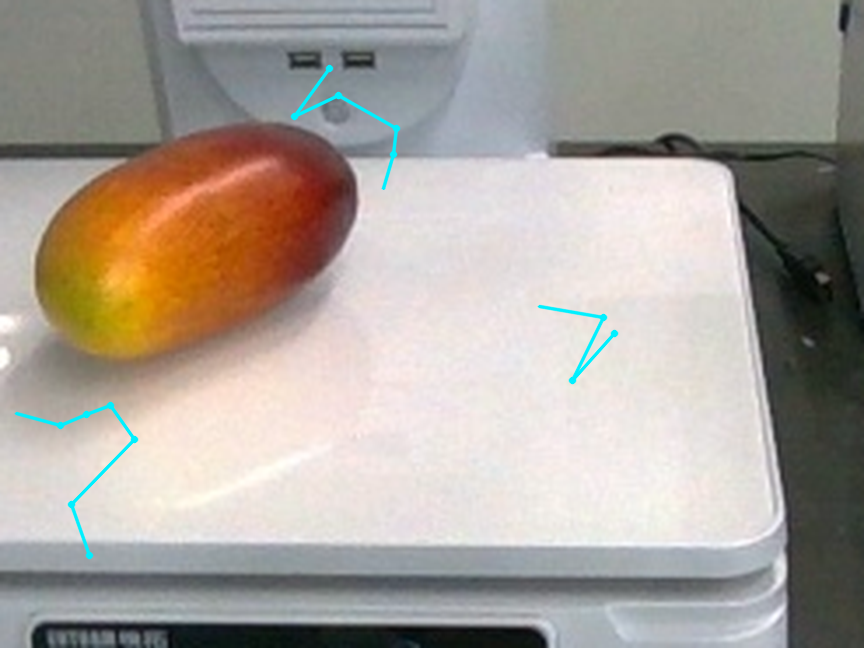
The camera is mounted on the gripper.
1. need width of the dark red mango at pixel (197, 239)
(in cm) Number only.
5.8
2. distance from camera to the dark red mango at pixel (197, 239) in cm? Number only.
41.0
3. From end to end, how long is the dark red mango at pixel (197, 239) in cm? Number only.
10.7
